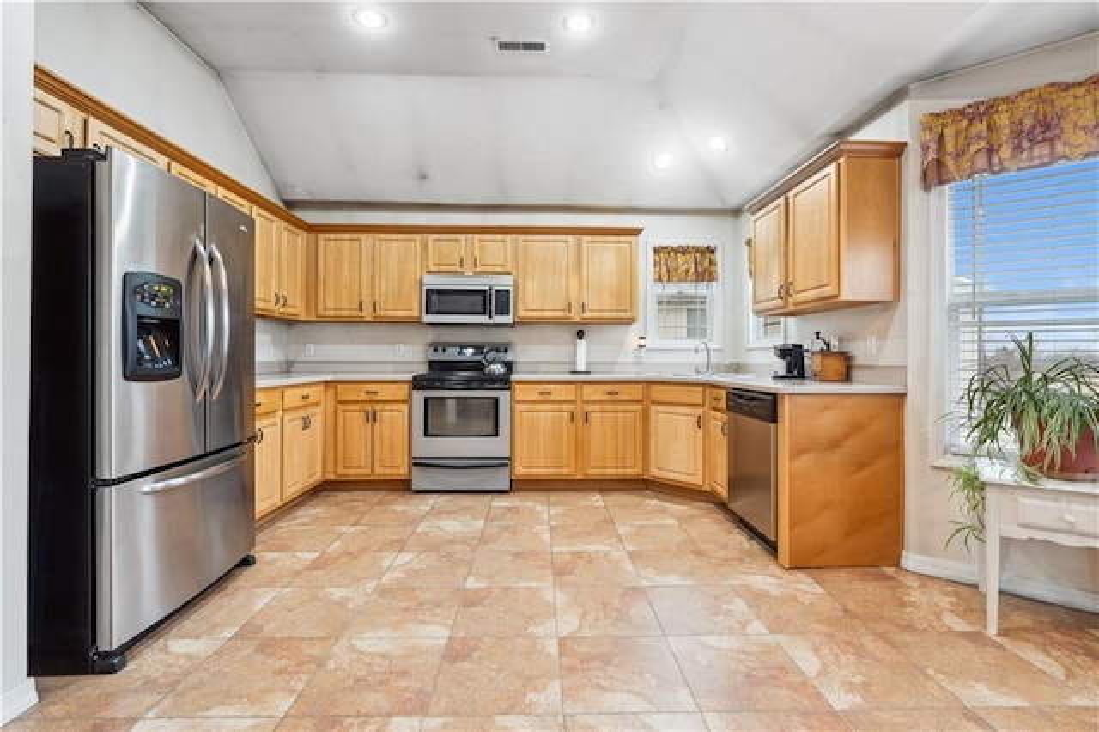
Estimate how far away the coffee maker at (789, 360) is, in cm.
352.0
